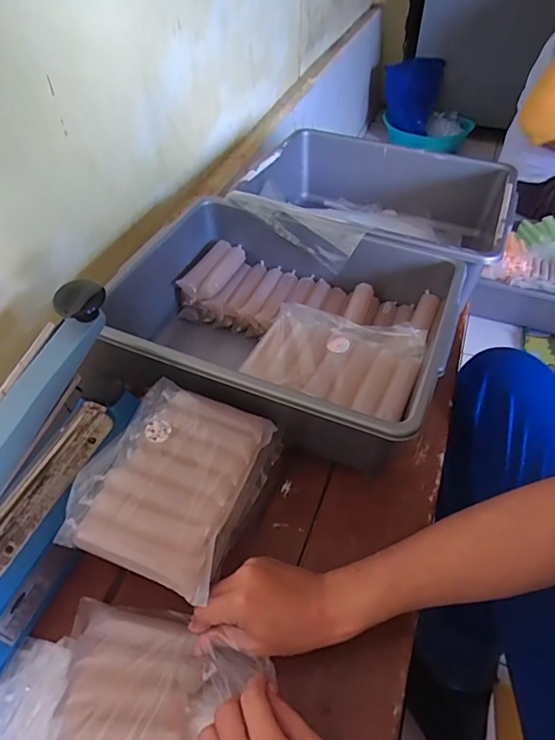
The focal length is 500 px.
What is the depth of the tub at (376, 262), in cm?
63.1
